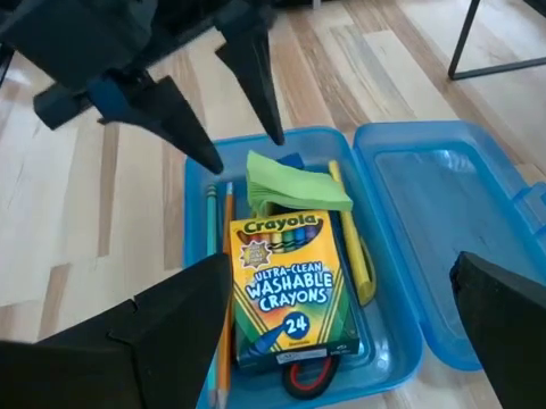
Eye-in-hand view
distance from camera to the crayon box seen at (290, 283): 236 millimeters
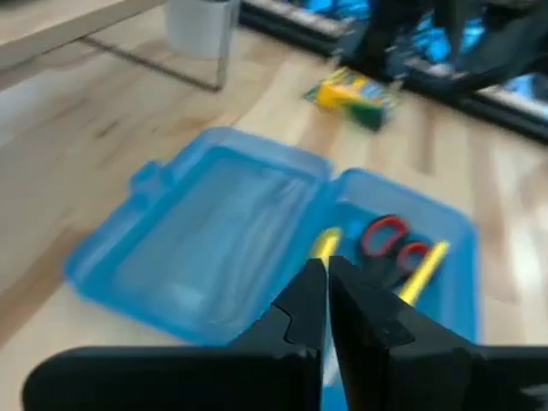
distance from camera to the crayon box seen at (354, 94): 488 millimeters
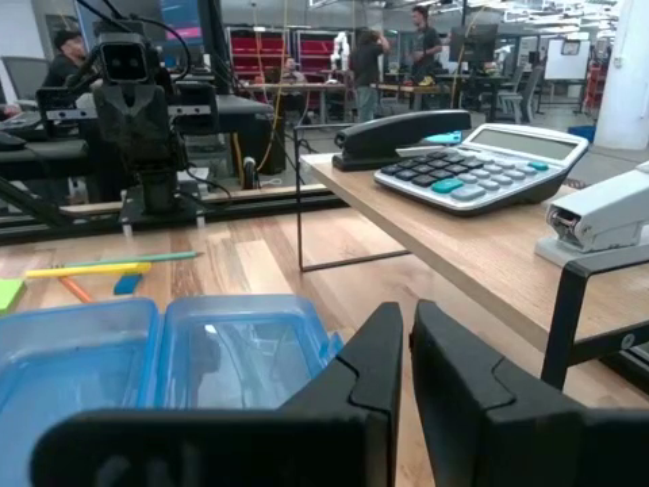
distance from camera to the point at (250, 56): 3603 millimeters
